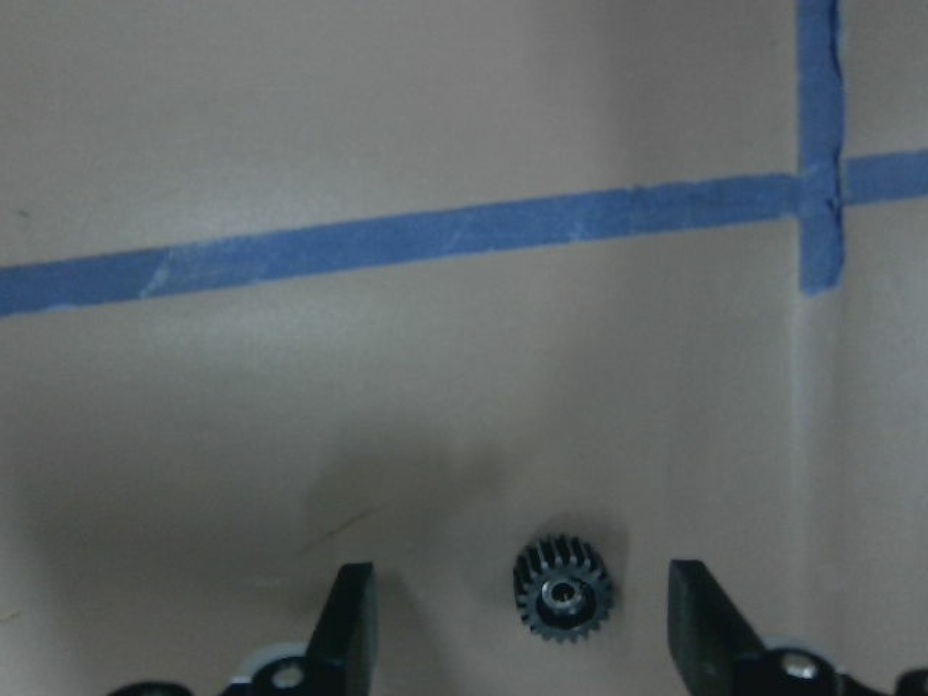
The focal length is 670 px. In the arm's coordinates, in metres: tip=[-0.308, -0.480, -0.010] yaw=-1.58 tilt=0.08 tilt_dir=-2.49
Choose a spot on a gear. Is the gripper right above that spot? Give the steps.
Gear: pixel (561, 580)
Where the gripper would land: (520, 591)
Error right in the image: about 0.008 m
Error up in the image: about 0.006 m
Image right, in the arm's axes = (cos(yaw), sin(yaw)) = (cos(-1.58), sin(-1.58)) = (-0.009, -1.000)
Image up, in the arm's axes = (-sin(yaw), cos(yaw)) = (1.000, -0.009)
Move = error right * image right + error up * image up = 0.008 * (-0.009, -1.000) + 0.006 * (1.000, -0.009) = (0.006, -0.008) m
Goal = tip + move = (-0.308, -0.480) + (0.006, -0.008) = (-0.302, -0.488) m
Distance to move = sqrt(0.006^2 + (-0.008)^2) = 0.010 m
Lined up (within 0.02 m)? 0.010 < 0.02, so yes
